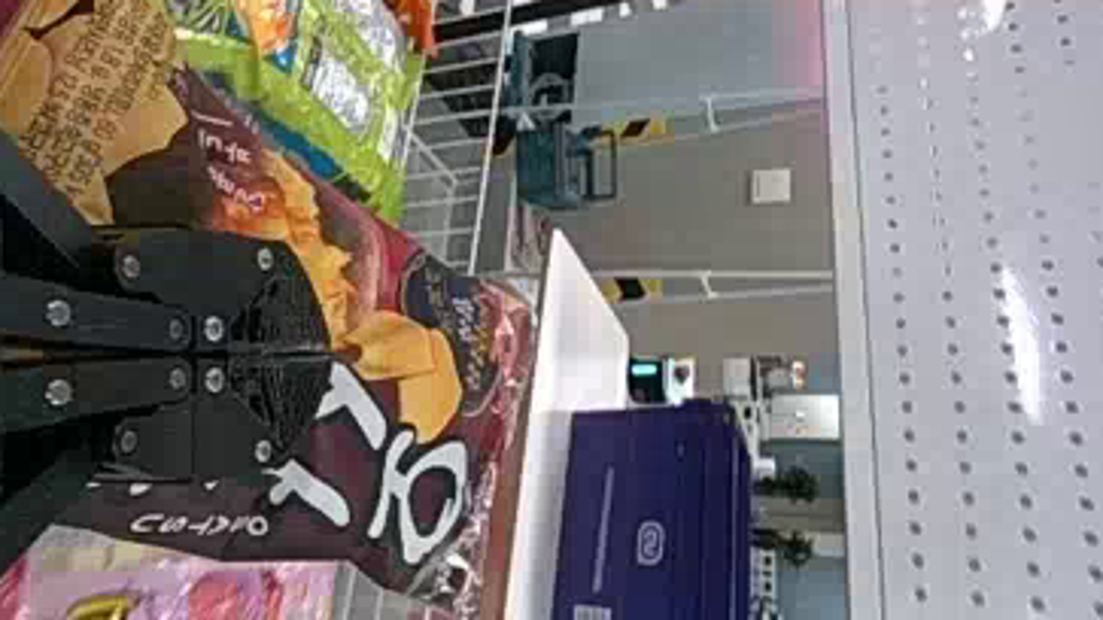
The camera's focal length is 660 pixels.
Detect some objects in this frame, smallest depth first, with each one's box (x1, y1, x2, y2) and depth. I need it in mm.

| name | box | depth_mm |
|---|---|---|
| teal chair | [504, 33, 617, 210] | 1895 |
| green potted plant | [754, 529, 814, 568] | 12449 |

